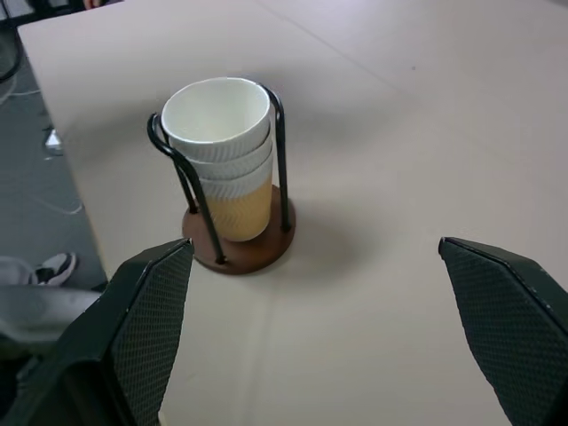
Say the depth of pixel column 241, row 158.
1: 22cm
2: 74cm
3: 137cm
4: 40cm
1
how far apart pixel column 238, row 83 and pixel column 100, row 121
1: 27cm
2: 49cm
1
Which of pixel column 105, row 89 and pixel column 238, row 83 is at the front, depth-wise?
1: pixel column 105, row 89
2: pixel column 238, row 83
2
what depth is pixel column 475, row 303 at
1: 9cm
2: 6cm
1
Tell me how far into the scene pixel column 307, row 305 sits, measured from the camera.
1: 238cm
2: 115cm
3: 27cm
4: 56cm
3
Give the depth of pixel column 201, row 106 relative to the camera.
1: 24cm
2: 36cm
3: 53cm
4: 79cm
1
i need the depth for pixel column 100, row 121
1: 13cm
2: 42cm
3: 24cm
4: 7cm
2
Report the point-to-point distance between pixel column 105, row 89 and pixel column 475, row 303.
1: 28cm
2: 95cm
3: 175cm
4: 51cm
4
